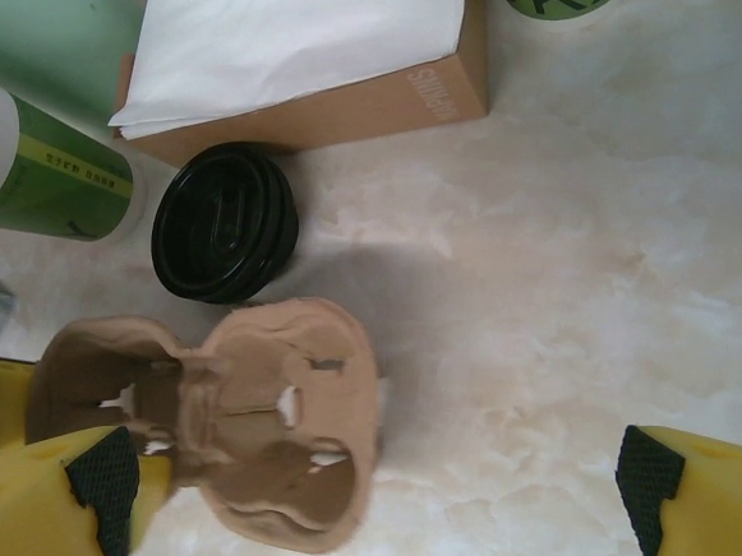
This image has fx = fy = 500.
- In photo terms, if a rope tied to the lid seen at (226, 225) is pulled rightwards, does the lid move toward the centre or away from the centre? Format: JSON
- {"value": "toward the centre"}
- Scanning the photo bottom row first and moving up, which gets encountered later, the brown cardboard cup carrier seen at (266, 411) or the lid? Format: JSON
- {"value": "the lid"}
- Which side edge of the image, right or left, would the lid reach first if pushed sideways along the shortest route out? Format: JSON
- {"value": "left"}
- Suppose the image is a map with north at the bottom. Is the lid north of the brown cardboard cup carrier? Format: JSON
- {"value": "no"}
